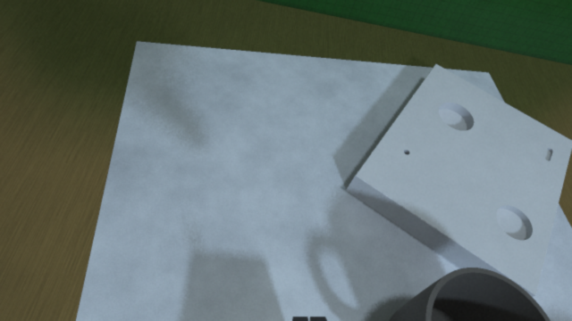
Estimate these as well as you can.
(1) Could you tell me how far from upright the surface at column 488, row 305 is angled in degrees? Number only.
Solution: 3
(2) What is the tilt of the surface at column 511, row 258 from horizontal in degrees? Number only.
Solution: 0
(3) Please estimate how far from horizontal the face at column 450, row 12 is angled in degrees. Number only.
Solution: 90
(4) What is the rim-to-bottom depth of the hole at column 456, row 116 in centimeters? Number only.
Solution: 1.1
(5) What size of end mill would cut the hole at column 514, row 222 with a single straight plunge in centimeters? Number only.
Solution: 3.4
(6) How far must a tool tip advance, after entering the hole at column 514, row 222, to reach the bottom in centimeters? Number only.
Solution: 0.7
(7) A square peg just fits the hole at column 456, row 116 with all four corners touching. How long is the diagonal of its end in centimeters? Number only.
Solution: 4.0
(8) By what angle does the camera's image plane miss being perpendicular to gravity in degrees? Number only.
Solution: 35
